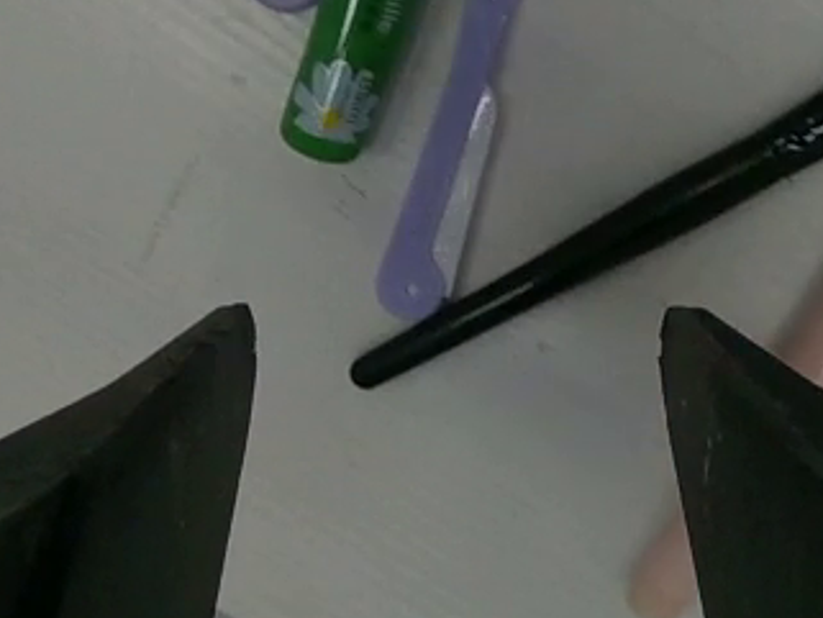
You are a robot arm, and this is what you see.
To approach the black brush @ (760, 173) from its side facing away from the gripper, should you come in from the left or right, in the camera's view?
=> Right
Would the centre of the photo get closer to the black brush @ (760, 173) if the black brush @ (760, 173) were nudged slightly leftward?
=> Yes
